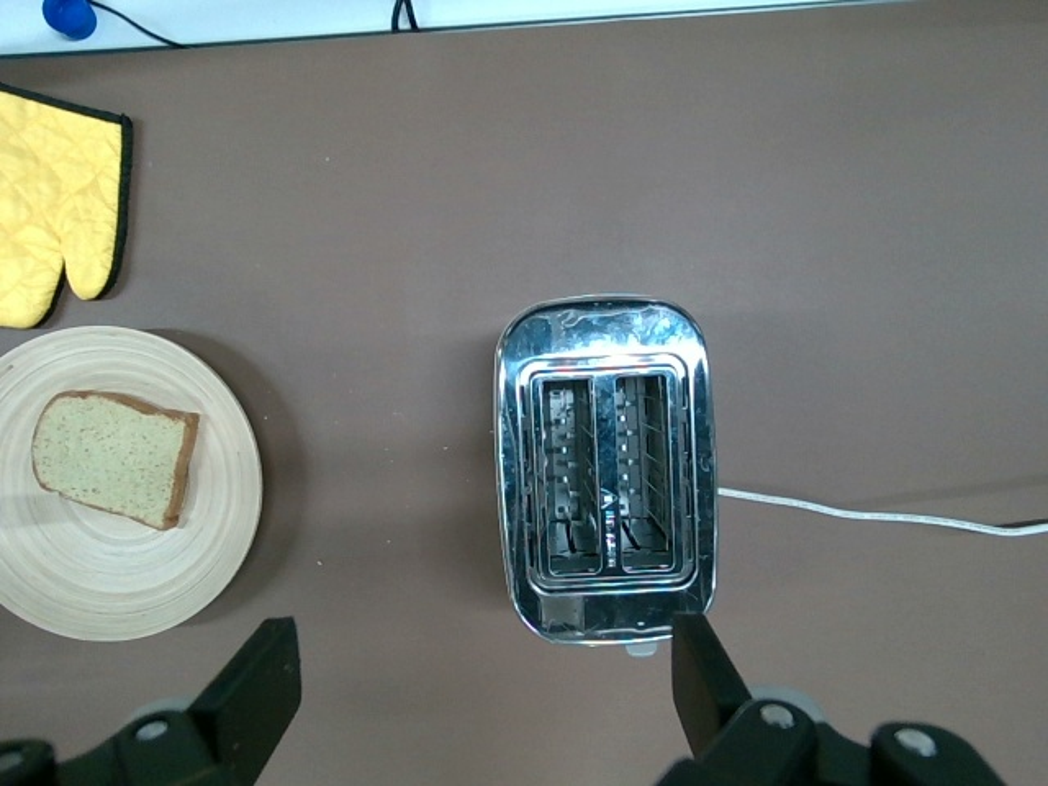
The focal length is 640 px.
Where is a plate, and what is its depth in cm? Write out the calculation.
Location: (89, 573)
Edge pixels: (131, 329), (131, 637)
Size in pixels = 637 - 329 = 308 px
Physical size ~ 30.0 cm
Distance from the camera = focal length * physical size / size in pixels = 640 * 30.0 / 308 = 62.3 cm
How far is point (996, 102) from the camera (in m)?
0.606
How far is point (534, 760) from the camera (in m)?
0.638
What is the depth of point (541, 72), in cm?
61.2
